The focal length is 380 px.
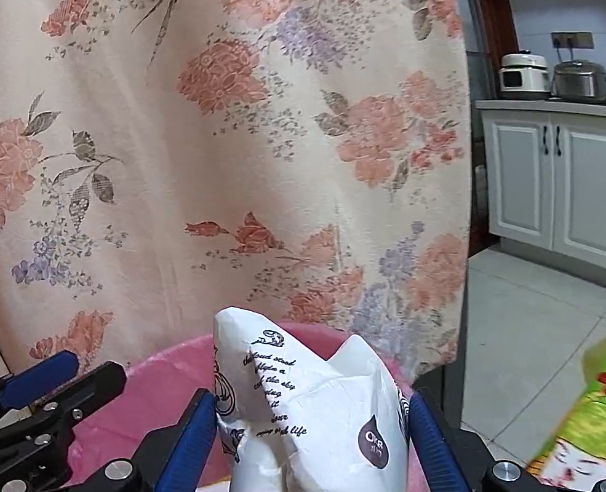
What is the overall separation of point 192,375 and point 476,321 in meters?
1.325

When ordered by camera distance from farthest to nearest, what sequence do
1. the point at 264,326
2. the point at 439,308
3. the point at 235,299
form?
the point at 439,308 > the point at 235,299 > the point at 264,326

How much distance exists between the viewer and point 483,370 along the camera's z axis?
3.589 feet

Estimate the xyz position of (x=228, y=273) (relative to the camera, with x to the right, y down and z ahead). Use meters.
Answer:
(-0.077, 0.028, 0.389)

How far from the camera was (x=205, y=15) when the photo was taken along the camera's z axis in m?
0.294

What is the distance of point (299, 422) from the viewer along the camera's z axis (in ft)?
0.293

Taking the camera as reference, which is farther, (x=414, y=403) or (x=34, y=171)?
(x=34, y=171)

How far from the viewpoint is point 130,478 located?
0.211 ft

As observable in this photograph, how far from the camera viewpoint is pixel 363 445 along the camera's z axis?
0.291 feet

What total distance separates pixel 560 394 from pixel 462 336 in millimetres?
634

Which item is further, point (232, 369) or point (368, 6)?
point (368, 6)

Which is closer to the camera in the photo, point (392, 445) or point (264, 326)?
point (392, 445)

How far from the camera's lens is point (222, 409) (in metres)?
0.107

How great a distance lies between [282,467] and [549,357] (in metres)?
1.322

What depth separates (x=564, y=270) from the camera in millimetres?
1497

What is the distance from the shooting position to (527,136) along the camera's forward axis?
144.6 cm

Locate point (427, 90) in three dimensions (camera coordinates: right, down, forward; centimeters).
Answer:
(16.2, -21.3, 46.1)

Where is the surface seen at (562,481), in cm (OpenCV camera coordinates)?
(16.9, 14.4, 16.6)

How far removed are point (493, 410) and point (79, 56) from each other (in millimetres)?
1195

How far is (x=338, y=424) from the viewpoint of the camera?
0.091 m

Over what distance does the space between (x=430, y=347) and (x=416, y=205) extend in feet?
0.753

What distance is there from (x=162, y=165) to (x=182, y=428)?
11.79 inches

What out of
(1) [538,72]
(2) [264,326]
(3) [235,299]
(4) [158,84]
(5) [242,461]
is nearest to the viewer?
(5) [242,461]
